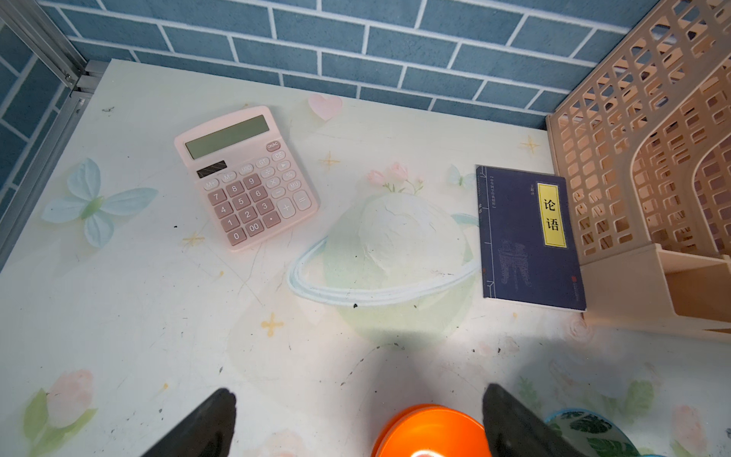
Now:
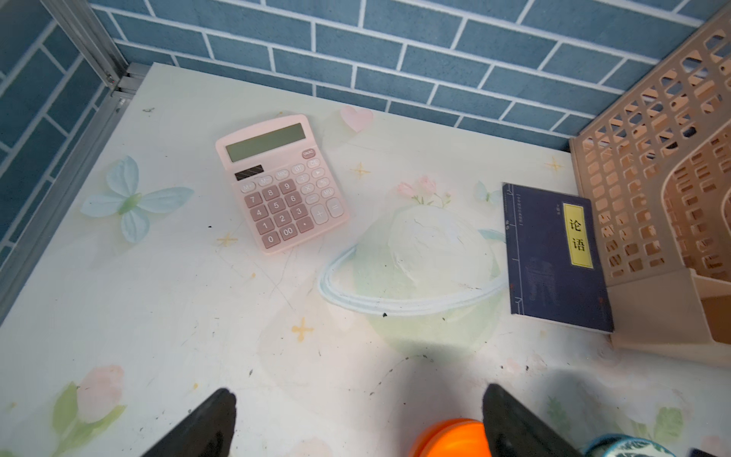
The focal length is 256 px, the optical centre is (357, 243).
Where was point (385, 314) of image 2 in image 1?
[356, 305]
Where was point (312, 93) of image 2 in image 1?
[279, 82]
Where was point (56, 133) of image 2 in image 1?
[15, 138]
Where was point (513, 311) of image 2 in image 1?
[485, 295]
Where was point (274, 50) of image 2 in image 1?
[234, 40]
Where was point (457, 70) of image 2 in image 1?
[424, 50]
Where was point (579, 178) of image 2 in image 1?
[555, 156]
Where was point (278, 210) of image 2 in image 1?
[243, 205]
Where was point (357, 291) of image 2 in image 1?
[327, 284]
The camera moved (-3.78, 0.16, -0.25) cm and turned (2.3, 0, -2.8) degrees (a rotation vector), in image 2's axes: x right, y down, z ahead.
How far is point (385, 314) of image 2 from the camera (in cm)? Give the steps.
In image 1: (356, 305)
Lens distortion: small
With the camera's turn undone = (356, 305) rotated by (-2.3, 0, 2.8) degrees = (353, 316)
Disparity in x = 353 - 385 = -32 px
Pixels from centre = 353 - 357 = -4 px
Depth = (focal length * move right - pixels from centre * move ahead) / disparity = (256 * (-3.78) - (-4) * (-0.25)) / (-32) = (-967.68 - 1) / (-32) = -968.68 / (-32) = 30.3 cm
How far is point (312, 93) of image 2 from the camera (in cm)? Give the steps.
In image 1: (279, 82)
Lens distortion: small, but non-square pixels can throw off triangulation
Depth by eye: about 41.5 cm
